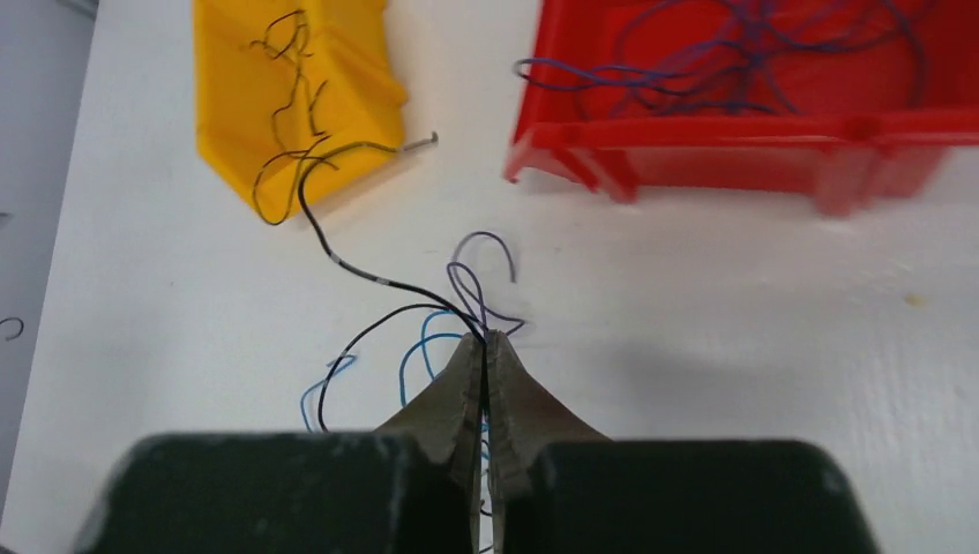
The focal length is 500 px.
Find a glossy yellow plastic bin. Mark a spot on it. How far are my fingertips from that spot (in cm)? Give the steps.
Where the fingertips would meet: pixel (485, 341), depth ≈ 14.9 cm
Glossy yellow plastic bin: pixel (300, 92), depth ≈ 40.1 cm
Ahead = object depth - fingertip depth = 40.1 - 14.9 = 25.2 cm
Right of the fingertips ≈ -15.2 cm
Down from the fingertips ≈ -17.0 cm
Total distance = √(ahead² + right² + down²) = √(25.2² + (-15.2)² + (-17.0)²) = 34.0 cm
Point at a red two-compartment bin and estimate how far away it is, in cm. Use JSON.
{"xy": [851, 152], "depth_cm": 14.8}
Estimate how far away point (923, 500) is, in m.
0.178
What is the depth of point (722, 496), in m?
0.030
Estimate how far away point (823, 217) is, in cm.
20.9
